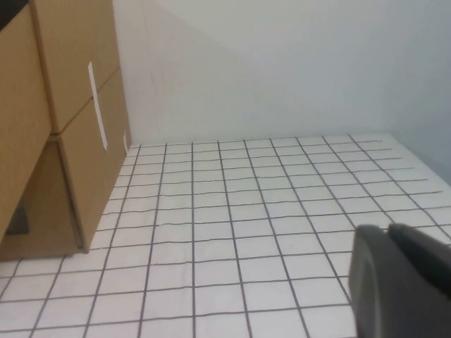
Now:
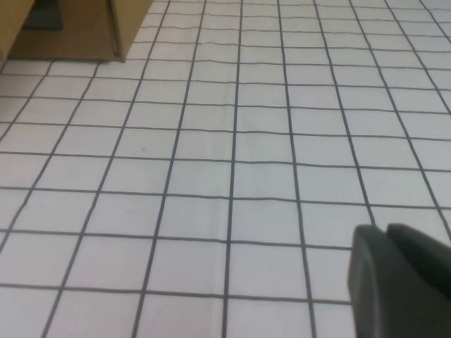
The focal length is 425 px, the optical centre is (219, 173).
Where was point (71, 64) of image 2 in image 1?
[37, 261]
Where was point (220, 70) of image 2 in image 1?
[177, 251]
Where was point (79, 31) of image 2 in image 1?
[45, 232]
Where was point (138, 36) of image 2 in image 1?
[100, 224]
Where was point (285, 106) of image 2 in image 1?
[238, 282]
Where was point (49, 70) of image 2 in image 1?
[16, 270]
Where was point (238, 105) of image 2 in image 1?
[195, 286]
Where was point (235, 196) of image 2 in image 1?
out of view
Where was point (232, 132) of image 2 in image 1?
[192, 317]
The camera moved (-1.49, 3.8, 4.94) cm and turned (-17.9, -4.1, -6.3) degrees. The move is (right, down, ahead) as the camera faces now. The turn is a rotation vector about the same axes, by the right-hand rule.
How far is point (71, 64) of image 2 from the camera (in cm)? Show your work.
Same point in image 1: (37, 261)
Lens distortion: small
With the camera's turn undone = (37, 261) rotated by (17.9, 4.1, 6.3) degrees = (72, 108)
Disparity in y = 108 - 64 = 44 px
Pixels from centre = 108 - 173 = -65 px
Depth = (focal length * move down - pixels from centre * move ahead) / disparity = (425 * 3.8 - (-65) * 4.94) / 44 = (1615 - (-321.1)) / 44 = 1936.1 / 44 = 44.0 cm
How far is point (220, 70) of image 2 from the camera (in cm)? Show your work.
Same point in image 1: (177, 251)
Lens distortion: small
With the camera's turn undone = (177, 251) rotated by (17.9, 4.1, 6.3) degrees = (207, 114)
Disparity in y = 114 - 70 = 44 px
Pixels from centre = 114 - 173 = -59 px
Depth = (focal length * move down - pixels from centre * move ahead) / disparity = (425 * 3.8 - (-59) * 4.94) / 44 = (1615 - (-291.46)) / 44 = 1906.46 / 44 = 43.3 cm
